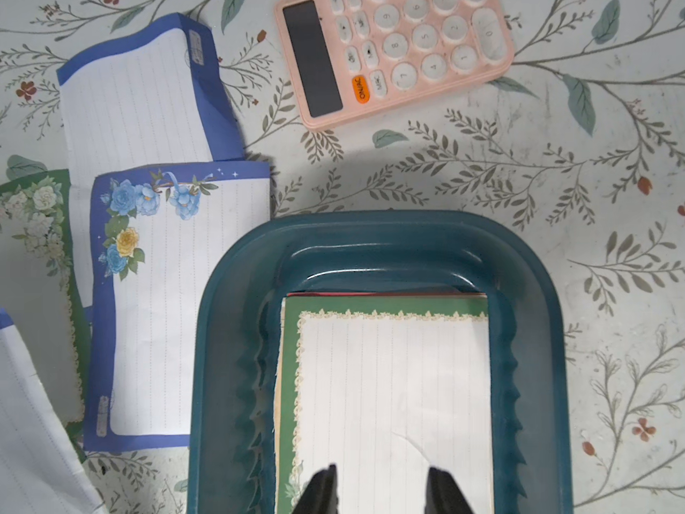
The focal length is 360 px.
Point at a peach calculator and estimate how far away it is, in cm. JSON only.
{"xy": [392, 37], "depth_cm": 22.7}
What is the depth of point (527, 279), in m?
0.17
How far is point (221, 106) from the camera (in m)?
0.24
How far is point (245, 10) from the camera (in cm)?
25.4
